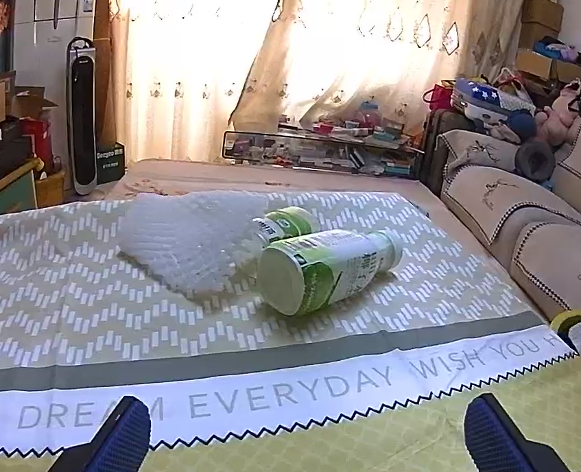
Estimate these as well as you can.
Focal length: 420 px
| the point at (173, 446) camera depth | 21 cm. |
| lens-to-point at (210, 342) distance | 29 cm. |
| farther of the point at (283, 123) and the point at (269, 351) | The point at (283, 123). |
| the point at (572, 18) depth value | 222 cm. |
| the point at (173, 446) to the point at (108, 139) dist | 280 cm. |
